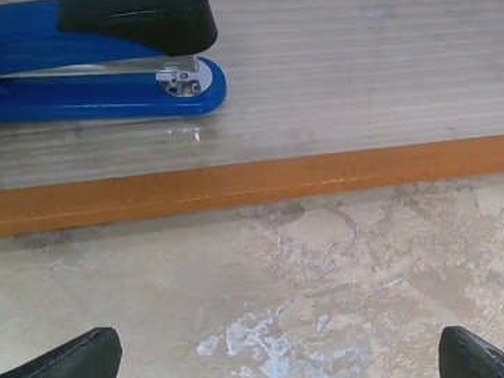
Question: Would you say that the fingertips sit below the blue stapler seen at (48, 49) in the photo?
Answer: Yes.

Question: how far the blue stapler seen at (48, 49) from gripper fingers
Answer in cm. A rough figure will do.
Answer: 18 centimetres.

